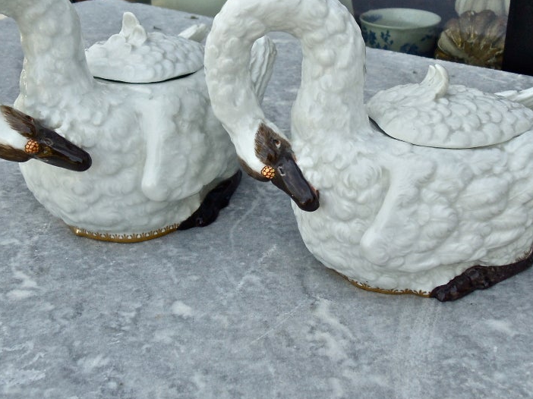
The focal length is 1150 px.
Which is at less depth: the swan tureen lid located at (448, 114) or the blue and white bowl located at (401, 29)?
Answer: The swan tureen lid is closer to the camera.
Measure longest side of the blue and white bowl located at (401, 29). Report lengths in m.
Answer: Around 0.116 meters, longest side.
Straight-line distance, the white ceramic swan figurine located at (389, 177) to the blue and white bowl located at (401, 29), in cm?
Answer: I'd say 83.6 centimeters.
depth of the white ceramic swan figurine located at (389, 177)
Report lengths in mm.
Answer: That's 865 millimeters.
